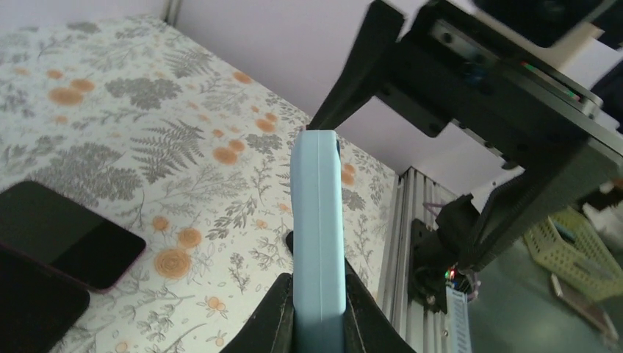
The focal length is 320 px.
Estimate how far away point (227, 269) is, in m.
0.39
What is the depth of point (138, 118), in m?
0.49
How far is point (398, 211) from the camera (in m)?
0.67
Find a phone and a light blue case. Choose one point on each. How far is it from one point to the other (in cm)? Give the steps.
Phone: pixel (57, 233), depth ≈ 31.9 cm
Light blue case: pixel (319, 279), depth ≈ 7.1 cm
Offset across the image ≈ 26.2 cm
Depth offset = 31.9 − 7.1 = 24.8 cm
Distance = √(offset across the image² + depth offset²) = √(26.2² + 24.8²) = 36.1 cm
